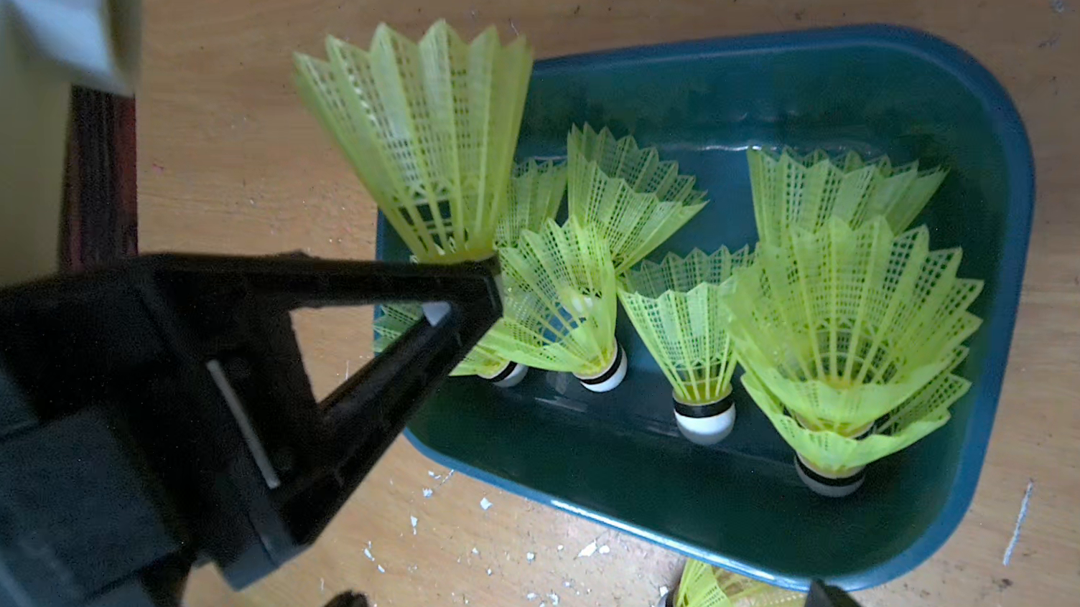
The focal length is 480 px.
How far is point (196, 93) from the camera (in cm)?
42.0
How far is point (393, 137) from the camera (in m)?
0.149
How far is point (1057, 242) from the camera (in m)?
0.169
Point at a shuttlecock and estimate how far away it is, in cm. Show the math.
Location: (420, 107)
Opposite edges: (321, 120), (512, 154)
Span in the image = √((512 − 321)² + (154 − 120)²) = 194 px
Real span ≈ 6.0 cm
Depth = focal length × real span ÷ span in the image = 480 × 6.0 ÷ 194 = 14.8 cm
